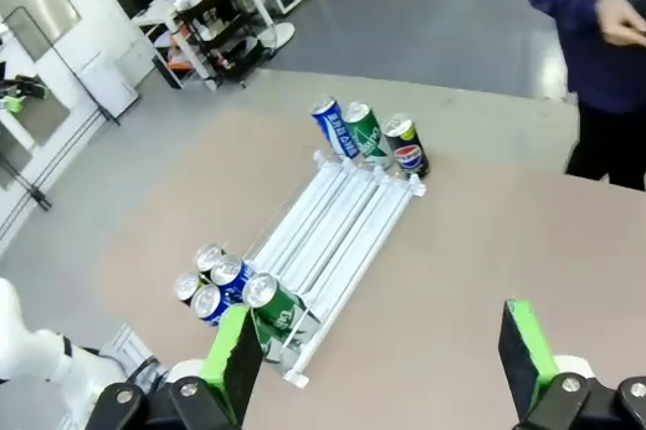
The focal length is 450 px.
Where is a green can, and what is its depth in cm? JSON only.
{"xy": [359, 118], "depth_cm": 74.2}
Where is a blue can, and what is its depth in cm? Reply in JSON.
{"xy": [327, 109], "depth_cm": 79.3}
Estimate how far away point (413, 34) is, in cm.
278.1
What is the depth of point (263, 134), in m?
1.032
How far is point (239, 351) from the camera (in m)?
0.113
